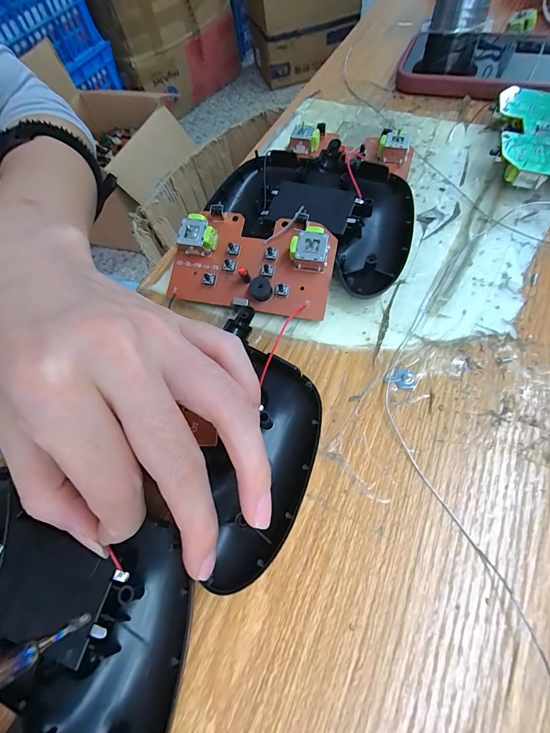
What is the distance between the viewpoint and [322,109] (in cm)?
28.0

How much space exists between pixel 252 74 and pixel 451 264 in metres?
2.119

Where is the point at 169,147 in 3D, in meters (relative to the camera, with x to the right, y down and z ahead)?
(-0.368, -0.770, 1.158)

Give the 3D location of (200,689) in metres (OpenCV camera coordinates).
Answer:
(-0.027, 0.114, 0.133)

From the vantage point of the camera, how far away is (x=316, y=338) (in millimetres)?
189

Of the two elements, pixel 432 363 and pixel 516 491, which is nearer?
pixel 516 491

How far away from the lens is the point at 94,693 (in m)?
0.130

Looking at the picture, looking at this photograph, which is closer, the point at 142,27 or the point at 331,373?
the point at 331,373

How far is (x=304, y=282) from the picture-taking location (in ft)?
0.629

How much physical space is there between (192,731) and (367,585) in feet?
0.251

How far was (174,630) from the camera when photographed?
139 mm

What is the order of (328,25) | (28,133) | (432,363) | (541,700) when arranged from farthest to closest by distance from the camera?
(328,25) > (28,133) > (432,363) > (541,700)

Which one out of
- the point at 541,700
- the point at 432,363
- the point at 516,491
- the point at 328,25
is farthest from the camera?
the point at 328,25

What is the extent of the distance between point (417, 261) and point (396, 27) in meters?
0.304

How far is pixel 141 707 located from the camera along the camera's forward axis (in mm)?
132

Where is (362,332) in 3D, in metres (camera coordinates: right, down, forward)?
(0.046, -0.020, 0.187)

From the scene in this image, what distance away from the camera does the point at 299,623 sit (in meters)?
0.139

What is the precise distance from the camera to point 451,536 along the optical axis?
0.480 ft

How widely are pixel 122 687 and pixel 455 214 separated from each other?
11.13 inches

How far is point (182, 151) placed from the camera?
1.148 metres

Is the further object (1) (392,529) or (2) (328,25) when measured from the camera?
(2) (328,25)

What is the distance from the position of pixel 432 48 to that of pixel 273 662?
1.574 ft

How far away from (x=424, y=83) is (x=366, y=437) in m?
0.295
